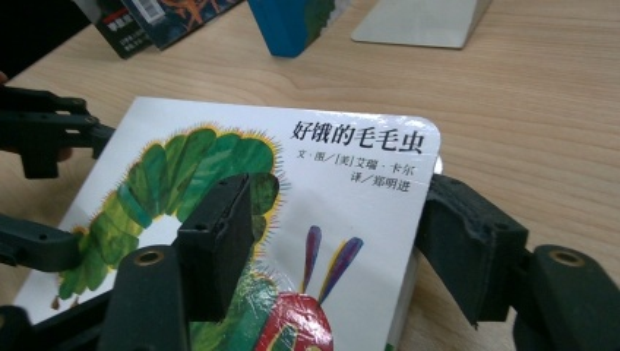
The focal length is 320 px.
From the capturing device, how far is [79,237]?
15.5cm

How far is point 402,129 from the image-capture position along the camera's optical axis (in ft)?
0.315

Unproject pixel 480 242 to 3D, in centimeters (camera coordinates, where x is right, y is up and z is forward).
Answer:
(3.8, -1.4, 7.0)

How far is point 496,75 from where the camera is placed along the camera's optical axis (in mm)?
180

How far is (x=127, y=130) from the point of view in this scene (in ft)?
0.588

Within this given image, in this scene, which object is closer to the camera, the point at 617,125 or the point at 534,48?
the point at 617,125

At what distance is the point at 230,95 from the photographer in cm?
24.6

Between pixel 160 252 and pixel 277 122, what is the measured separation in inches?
3.13

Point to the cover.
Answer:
(350, 198)

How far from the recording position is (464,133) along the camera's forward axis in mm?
162

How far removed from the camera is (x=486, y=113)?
16.6 centimetres

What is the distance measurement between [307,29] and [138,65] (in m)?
0.201

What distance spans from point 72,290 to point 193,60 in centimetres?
22.8

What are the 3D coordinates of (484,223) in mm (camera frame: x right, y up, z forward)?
(38, -10, 69)

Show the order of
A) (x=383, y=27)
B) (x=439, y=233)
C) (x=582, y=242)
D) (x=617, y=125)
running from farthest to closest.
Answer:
(x=383, y=27), (x=617, y=125), (x=582, y=242), (x=439, y=233)

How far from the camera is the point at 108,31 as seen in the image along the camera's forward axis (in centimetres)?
33.6

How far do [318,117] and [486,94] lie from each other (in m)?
0.115

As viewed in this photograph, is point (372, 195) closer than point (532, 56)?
Yes
